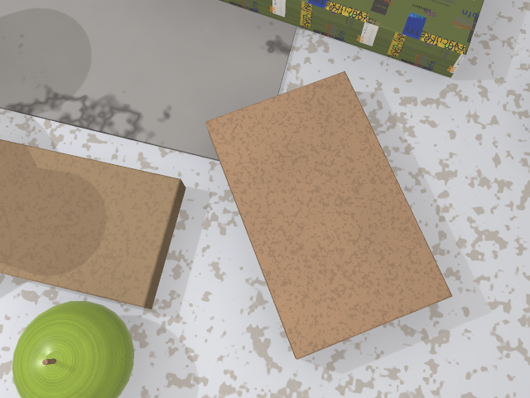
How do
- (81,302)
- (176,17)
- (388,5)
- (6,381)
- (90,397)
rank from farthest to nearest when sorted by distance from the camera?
(176,17), (388,5), (6,381), (81,302), (90,397)

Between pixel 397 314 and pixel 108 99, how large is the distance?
0.231 meters

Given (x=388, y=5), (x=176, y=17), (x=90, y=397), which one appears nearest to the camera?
(x=90, y=397)

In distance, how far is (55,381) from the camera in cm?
25.1

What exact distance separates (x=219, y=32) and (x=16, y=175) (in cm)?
16.4

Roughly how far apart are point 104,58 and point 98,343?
198 mm

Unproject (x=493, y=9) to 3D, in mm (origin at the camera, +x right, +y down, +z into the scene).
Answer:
(162, -134, 365)

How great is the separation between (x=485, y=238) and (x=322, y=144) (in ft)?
0.391

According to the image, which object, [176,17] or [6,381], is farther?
[176,17]

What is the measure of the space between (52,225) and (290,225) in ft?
0.466

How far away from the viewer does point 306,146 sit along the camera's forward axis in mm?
309

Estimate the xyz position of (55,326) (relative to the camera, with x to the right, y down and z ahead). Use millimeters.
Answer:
(-106, 64, 261)

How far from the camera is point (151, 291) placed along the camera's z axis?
0.305 m

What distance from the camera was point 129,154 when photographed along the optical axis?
341 mm

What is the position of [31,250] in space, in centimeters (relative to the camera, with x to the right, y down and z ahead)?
(-13.8, 3.1, 30.4)

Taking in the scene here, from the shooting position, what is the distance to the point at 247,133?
0.312 metres

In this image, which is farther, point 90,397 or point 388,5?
point 388,5

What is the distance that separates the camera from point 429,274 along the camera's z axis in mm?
288

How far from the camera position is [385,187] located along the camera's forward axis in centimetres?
30.2

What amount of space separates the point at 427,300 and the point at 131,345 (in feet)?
0.541

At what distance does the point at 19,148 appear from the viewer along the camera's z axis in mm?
321

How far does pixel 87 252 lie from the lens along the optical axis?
30.3 cm

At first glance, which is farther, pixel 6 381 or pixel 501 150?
pixel 501 150
